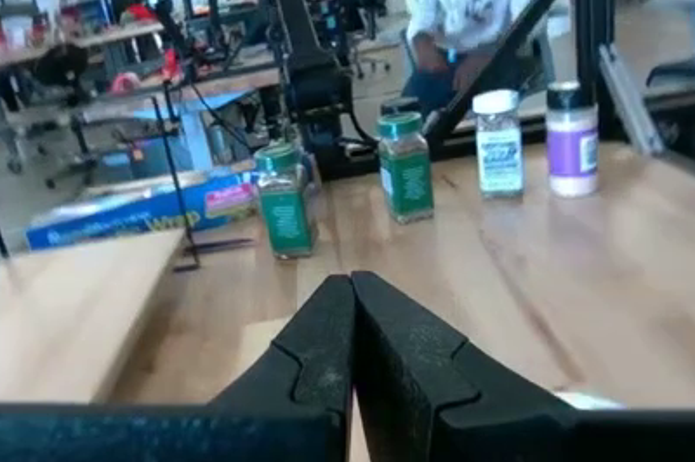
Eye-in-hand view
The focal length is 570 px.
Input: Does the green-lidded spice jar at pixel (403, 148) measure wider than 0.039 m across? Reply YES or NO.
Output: YES
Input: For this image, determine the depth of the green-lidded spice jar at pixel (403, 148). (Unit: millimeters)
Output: 566 mm
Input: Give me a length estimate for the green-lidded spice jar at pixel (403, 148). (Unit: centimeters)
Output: 11.1 cm
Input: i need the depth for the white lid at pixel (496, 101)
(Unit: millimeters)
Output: 573 mm
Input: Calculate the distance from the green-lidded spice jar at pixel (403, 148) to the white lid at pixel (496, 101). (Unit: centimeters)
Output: 10.7 cm
